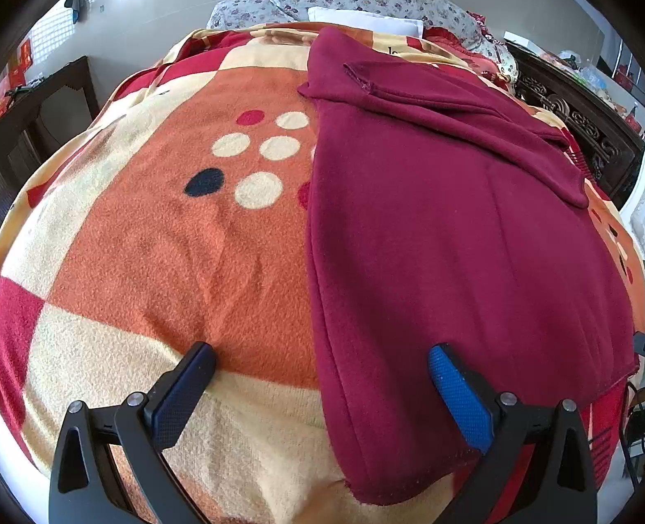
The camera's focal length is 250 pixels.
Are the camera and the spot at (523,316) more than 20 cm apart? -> no
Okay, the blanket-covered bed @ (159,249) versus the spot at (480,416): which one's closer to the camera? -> the spot at (480,416)
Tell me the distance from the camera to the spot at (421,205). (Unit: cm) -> 15.0 cm
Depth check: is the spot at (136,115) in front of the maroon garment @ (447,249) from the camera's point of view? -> no
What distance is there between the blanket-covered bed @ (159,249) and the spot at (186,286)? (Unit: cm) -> 3.4 cm
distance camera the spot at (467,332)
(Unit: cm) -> 10.7 cm
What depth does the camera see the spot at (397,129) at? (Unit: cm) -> 20.1 cm
